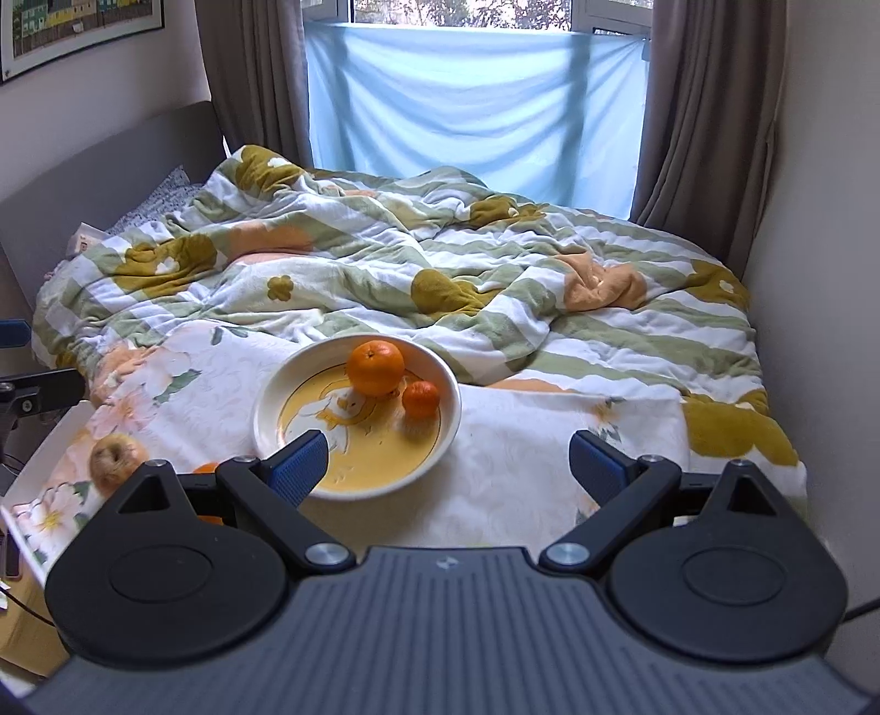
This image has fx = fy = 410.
To drag the cloth near (252,40) away from the centre of the photo, which way should it be pulled, right or left? Answer: Left.
Poking the cloth near (252,40) so it moves away from the image's vertical centre line: right or left side? Answer: Right.
